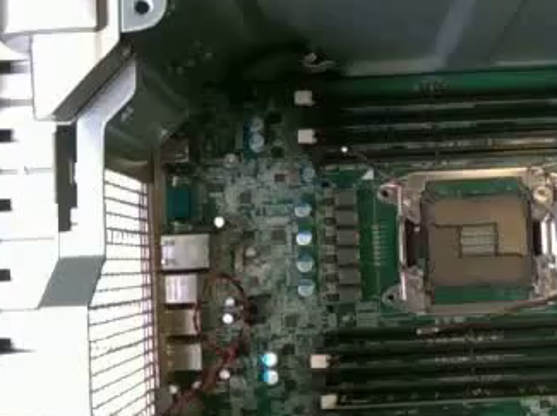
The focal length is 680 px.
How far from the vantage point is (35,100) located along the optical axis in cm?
23.2

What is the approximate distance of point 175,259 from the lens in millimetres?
340

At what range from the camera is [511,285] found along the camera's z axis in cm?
34.6

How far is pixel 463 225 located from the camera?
35.3 cm

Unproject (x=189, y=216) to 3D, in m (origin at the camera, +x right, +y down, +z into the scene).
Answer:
(-0.047, 0.005, 0.366)

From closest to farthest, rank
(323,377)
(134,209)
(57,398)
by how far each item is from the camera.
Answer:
(57,398)
(134,209)
(323,377)

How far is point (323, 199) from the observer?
0.36 m

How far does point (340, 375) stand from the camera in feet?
1.13

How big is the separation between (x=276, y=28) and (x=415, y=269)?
0.15 metres

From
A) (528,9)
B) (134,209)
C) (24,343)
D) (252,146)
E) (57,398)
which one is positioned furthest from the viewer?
(24,343)

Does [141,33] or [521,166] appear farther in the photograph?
[521,166]

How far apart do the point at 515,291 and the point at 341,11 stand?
0.592ft

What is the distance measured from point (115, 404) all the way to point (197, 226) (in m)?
0.13

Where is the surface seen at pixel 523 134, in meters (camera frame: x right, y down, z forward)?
(0.131, -0.040, 0.351)

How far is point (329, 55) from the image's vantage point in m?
0.34

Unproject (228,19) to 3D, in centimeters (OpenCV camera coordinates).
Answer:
(-1.8, -7.2, 26.3)

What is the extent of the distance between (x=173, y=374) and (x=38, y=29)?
189mm

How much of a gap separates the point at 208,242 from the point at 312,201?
6.1 cm

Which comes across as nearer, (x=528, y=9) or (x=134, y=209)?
(x=528, y=9)

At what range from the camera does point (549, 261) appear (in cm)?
34.4

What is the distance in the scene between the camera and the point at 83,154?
23.7 centimetres

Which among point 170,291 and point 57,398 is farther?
point 170,291

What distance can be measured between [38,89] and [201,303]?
0.514 feet
